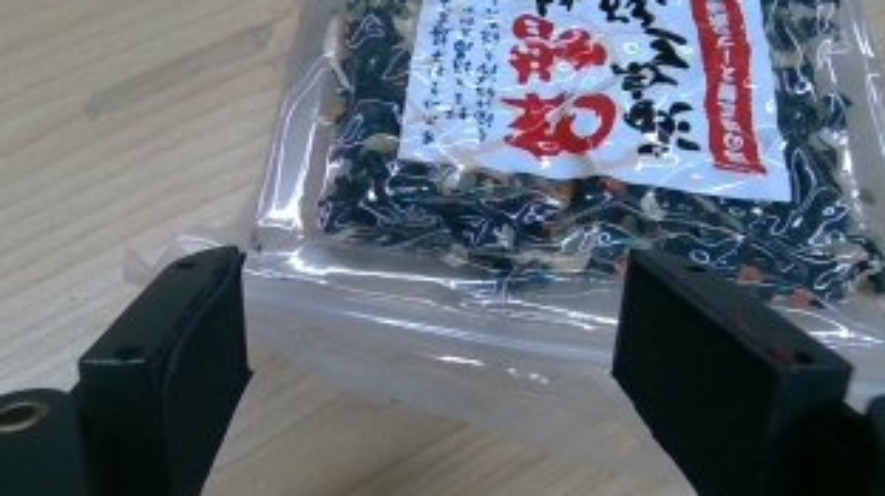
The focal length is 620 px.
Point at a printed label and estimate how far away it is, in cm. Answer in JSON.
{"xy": [594, 55], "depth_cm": 17.2}
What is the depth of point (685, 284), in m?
0.086
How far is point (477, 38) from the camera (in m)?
0.175
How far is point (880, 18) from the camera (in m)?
0.208
